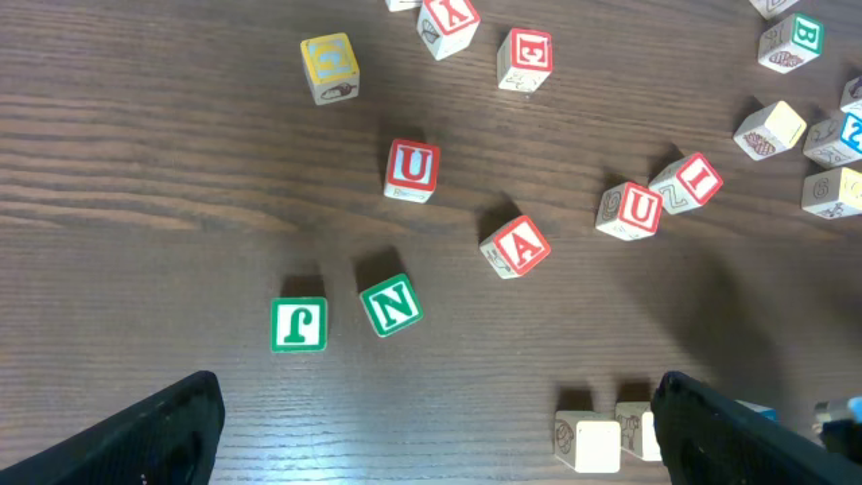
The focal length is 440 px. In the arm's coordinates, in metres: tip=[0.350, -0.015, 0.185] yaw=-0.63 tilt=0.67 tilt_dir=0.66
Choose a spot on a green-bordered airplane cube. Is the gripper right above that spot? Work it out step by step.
Green-bordered airplane cube: pixel (391, 302)
Going straight down, the gripper lands at: (368, 347)
Error right in the image ≈ 0.011 m
Error up in the image ≈ 0.028 m
Image right, in the arm's axes = (cos(yaw), sin(yaw)) = (cos(-0.63), sin(-0.63)) = (0.808, -0.589)
Image up, in the arm's axes = (-sin(yaw), cos(yaw)) = (0.589, 0.808)
Move = error right × image right + error up × image up = 0.011 × (0.808, -0.589) + 0.028 × (0.589, 0.808) = (0.025, 0.016) m
New position = tip + move = (0.350, -0.015) + (0.025, 0.016) = (0.375, 0.001) m
Length of the move = √(0.025² + 0.016²) = 0.030 m
Lined up (within 0.02 m)? 0.030 ≥ 0.02, so no
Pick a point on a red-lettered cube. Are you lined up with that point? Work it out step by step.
Red-lettered cube: pixel (516, 248)
Going straight down, the gripper lands at: (368, 347)
Error right in the image ≈ 0.089 m
Error up in the image ≈ 0.063 m
Image right, in the arm's axes = (cos(yaw), sin(yaw)) = (cos(-0.63), sin(-0.63)) = (0.808, -0.589)
Image up, in the arm's axes = (-sin(yaw), cos(yaw)) = (0.589, 0.808)
Move = error right × image right + error up × image up = 0.089 × (0.808, -0.589) + 0.063 × (0.589, 0.808) = (0.109, -0.002) m
New position = tip + move = (0.350, -0.015) + (0.109, -0.002) = (0.459, -0.017) m
Length of the move = √(0.109² + (-0.002)²) = 0.109 m
Lined up (within 0.02 m)? 0.109 ≥ 0.02, so no
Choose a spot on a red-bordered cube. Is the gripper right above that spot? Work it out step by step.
Red-bordered cube: pixel (525, 55)
Going straight down, the gripper lands at: (368, 347)
Error right in the image ≈ 0.099 m
Error up in the image ≈ 0.197 m
Image right, in the arm's axes = (cos(yaw), sin(yaw)) = (cos(-0.63), sin(-0.63)) = (0.808, -0.589)
Image up, in the arm's axes = (-sin(yaw), cos(yaw)) = (0.589, 0.808)
Move = error right × image right + error up × image up = 0.099 × (0.808, -0.589) + 0.197 × (0.589, 0.808) = (0.196, 0.101) m
New position = tip + move = (0.350, -0.015) + (0.196, 0.101) = (0.546, 0.086) m
Length of the move = √(0.196² + 0.101²) = 0.220 m
Lined up (within 0.02 m)? 0.220 ≥ 0.02, so no
